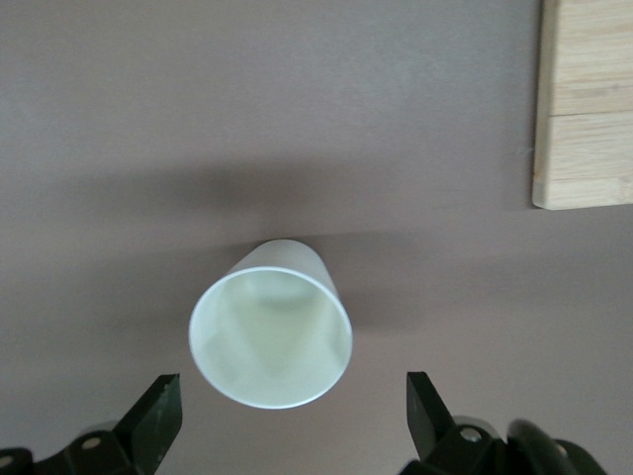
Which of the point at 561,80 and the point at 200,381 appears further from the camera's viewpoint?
the point at 200,381

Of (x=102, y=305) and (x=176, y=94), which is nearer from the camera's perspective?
(x=176, y=94)

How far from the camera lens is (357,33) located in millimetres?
214

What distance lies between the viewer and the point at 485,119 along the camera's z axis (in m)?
0.228

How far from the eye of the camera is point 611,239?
24.9cm

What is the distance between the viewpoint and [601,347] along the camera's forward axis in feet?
0.889

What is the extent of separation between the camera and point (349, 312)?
26.2 centimetres

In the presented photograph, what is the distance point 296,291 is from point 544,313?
0.566ft

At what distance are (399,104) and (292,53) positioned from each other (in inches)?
2.68

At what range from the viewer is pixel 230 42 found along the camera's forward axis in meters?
0.215

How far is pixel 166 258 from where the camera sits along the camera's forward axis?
0.250m

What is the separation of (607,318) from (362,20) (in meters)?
0.256

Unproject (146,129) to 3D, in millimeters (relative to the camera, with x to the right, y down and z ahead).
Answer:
(-103, -66, 227)

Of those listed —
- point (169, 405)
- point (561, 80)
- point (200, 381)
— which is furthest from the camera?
point (200, 381)

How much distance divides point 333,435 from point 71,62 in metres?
0.303

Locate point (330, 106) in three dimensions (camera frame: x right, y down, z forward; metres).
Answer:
(0.007, -0.078, 0.225)

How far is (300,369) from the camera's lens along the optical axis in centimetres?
20.8

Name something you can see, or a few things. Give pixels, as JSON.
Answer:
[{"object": "cup", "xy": [270, 336]}]
